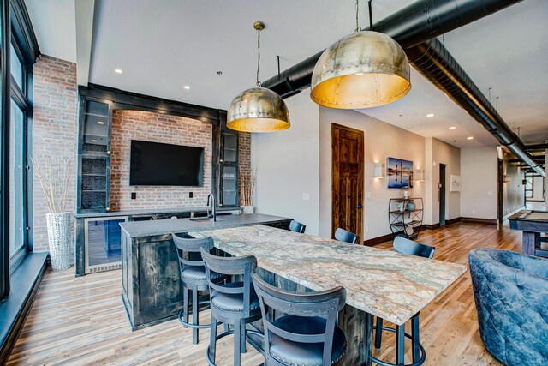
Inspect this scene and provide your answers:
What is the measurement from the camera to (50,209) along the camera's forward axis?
13.2ft

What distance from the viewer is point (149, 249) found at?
2.63 m

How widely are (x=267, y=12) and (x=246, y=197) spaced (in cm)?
427

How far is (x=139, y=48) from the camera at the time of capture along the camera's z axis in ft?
10.3

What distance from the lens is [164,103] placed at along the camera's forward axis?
5.04m

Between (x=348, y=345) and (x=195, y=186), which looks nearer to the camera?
(x=348, y=345)

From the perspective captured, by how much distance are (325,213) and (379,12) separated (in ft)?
10.7

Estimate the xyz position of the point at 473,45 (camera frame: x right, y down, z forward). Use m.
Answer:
(2.34, -1.61, 3.08)

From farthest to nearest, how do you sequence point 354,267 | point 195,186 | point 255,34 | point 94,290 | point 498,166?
point 498,166 > point 195,186 > point 94,290 > point 255,34 > point 354,267

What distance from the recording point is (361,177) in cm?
580

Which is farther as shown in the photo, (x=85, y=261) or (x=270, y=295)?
(x=85, y=261)

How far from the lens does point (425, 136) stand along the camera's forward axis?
820 centimetres

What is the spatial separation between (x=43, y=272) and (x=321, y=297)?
460 cm

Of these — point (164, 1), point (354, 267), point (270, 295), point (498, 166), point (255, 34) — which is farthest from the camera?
point (498, 166)

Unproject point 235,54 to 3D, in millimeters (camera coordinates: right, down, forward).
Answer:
(-485, -1600, 3256)

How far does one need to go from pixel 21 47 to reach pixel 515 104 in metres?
8.41

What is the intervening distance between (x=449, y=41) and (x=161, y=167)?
492 centimetres

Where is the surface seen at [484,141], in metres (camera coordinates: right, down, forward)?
(7.19, -1.41, 8.95)

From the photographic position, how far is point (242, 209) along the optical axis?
588 centimetres

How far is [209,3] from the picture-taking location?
7.70 ft

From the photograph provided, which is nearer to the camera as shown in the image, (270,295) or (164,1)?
(270,295)

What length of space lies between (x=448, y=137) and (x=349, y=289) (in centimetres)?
897

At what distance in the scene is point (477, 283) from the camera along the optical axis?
2289 millimetres
